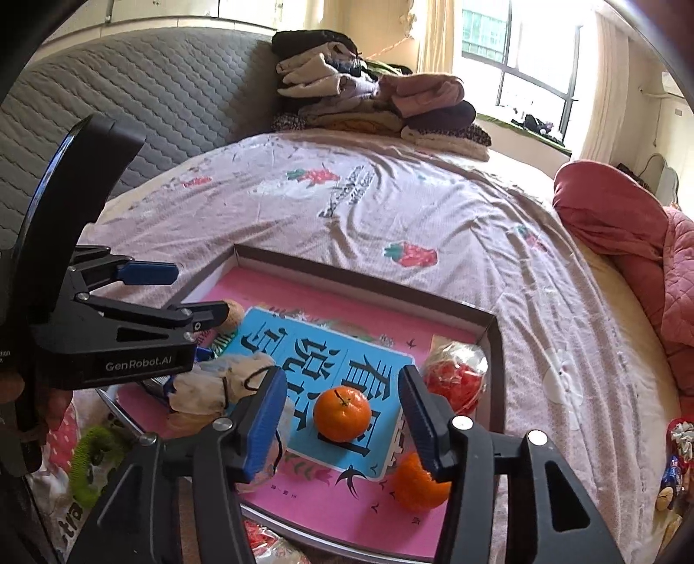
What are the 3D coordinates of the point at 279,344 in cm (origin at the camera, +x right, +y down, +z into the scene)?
(-5.7, 3.6, 22.7)

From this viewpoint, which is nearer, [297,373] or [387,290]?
[297,373]

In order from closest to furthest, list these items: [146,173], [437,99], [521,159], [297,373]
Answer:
[297,373] → [146,173] → [437,99] → [521,159]

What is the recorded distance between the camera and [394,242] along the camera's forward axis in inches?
14.09

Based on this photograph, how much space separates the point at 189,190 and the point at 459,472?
0.610 metres

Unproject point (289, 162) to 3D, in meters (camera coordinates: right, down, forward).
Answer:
(-0.132, -0.339, 0.564)

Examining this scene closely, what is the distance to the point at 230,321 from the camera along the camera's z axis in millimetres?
220

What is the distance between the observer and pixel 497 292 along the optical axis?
0.299 meters

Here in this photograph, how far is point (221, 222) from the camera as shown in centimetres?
36.9

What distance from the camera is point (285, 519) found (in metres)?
0.125

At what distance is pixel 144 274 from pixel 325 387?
0.170 metres

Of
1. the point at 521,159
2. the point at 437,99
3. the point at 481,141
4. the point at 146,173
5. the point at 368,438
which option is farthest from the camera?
the point at 521,159

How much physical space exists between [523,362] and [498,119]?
2.693 meters

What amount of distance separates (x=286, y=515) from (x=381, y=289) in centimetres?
21.5

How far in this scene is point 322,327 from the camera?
0.246m

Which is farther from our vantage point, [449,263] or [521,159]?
[521,159]

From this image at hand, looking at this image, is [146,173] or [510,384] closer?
[510,384]

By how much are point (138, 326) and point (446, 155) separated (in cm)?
98.2

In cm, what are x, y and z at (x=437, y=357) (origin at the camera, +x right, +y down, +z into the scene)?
(6.5, 3.8, 17.8)

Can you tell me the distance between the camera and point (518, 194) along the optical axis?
52.9 centimetres

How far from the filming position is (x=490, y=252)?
1.177ft

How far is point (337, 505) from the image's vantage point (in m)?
0.136

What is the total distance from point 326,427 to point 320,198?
0.374 metres
